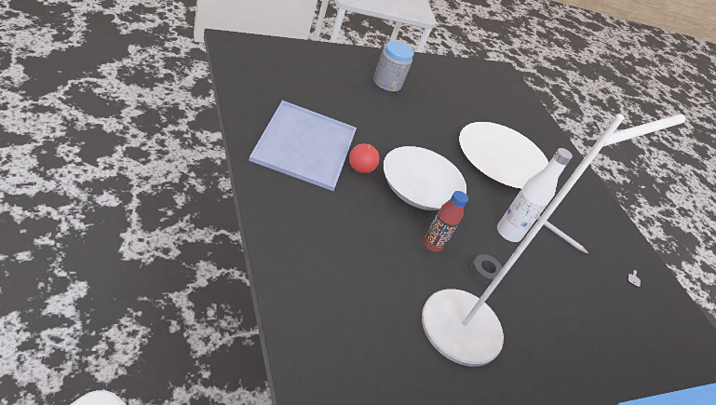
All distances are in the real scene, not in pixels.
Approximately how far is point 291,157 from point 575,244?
65.5cm

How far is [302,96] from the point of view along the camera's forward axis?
1.363m

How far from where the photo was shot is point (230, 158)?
1.144m

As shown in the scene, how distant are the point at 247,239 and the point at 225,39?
0.658 m

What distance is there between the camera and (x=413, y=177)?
1.264 metres

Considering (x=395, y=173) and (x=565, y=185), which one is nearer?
(x=565, y=185)

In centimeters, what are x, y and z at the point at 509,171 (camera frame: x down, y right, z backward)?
(-7.6, 37.3, -138.6)

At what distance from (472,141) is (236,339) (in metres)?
0.856

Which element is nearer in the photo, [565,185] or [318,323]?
[565,185]

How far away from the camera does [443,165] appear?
1274mm

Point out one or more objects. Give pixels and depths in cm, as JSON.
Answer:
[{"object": "marker", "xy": [564, 236], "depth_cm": 126.2}, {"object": "bottle", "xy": [445, 222], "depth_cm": 106.9}, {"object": "tray", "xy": [304, 145], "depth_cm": 123.3}]

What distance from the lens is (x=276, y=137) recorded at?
4.019 ft

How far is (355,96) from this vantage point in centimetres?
142.9

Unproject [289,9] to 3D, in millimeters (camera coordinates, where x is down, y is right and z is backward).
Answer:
(-883, -315, -2590)

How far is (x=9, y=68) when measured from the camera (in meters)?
2.120

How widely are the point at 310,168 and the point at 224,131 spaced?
198mm

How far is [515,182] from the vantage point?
4.436ft

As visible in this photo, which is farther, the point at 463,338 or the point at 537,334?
the point at 537,334
